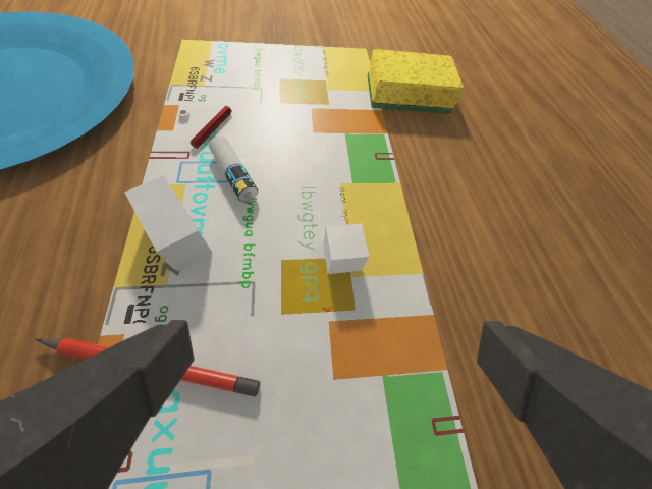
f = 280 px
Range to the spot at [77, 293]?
19.5 cm
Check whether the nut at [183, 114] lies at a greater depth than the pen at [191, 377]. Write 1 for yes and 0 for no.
1
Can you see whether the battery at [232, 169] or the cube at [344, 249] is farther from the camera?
the battery
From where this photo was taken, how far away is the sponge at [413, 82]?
29.0 cm
